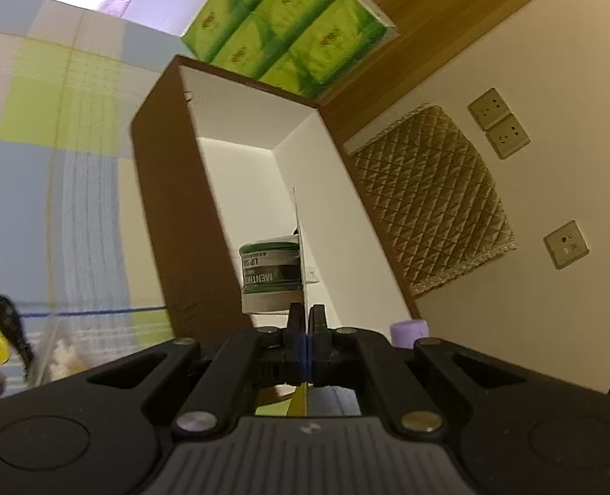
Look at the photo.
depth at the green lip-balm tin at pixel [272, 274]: 6 inches
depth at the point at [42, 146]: 12 inches
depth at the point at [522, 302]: 29 inches
